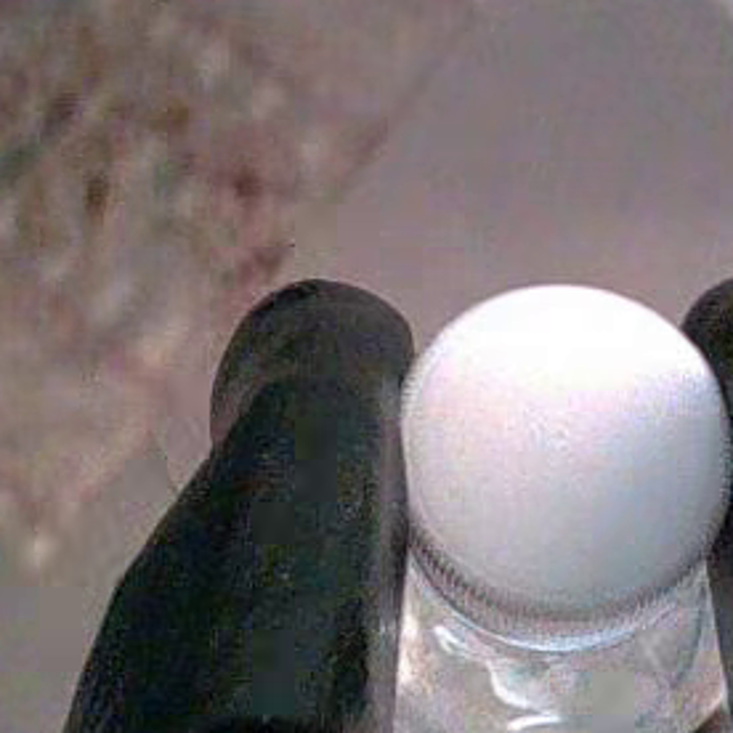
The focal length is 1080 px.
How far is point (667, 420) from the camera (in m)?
0.083
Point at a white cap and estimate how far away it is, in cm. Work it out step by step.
Location: (567, 434)
Opposite edges: (567, 288), (567, 620)
Span in pixels = 620 − 288 = 332 px
True span ≈ 2.7 cm
Depth = focal length × true span ÷ span in pixels = 1080 × 2.7 ÷ 332 = 8.8 cm
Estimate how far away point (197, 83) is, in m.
0.750
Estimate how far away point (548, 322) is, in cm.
8.8
